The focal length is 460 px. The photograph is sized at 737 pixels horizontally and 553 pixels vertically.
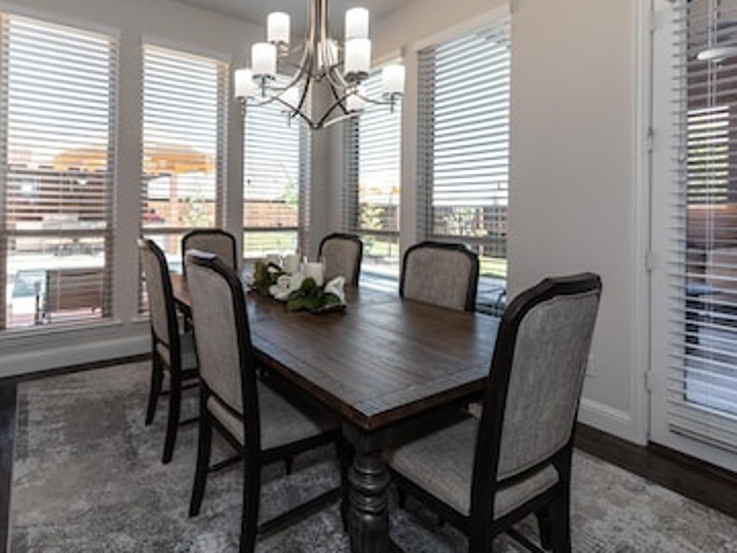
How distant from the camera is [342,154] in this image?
456 centimetres

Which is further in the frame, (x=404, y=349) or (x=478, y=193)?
(x=478, y=193)

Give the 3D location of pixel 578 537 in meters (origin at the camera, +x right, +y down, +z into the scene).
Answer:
(0.74, 0.95, 2.05)

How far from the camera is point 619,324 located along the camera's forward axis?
2.88 metres

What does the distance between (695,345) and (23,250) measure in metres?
4.10

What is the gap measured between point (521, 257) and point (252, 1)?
9.39 ft

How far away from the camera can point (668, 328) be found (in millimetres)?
2726

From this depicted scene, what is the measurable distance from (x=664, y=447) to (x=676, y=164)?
1.44 metres

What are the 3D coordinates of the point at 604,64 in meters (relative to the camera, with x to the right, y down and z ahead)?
(1.28, -1.22, 2.73)

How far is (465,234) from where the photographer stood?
11.9 ft

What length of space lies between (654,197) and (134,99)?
3.52 metres

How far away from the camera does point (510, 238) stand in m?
3.30

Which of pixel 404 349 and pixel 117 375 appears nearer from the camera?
pixel 404 349

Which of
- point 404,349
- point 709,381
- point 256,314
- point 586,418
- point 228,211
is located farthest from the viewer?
point 228,211

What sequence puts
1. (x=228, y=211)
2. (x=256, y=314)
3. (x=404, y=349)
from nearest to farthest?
(x=404, y=349) < (x=256, y=314) < (x=228, y=211)

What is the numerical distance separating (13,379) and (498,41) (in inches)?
162

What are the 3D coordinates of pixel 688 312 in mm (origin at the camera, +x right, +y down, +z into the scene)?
(1541, 137, 2670)

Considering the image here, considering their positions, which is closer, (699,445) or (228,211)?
(699,445)

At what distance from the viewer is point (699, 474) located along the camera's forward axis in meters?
2.63

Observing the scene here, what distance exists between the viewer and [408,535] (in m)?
1.96

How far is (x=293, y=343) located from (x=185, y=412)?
1.46 meters

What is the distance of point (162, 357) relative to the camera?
2.38m

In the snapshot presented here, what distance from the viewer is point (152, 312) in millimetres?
2371
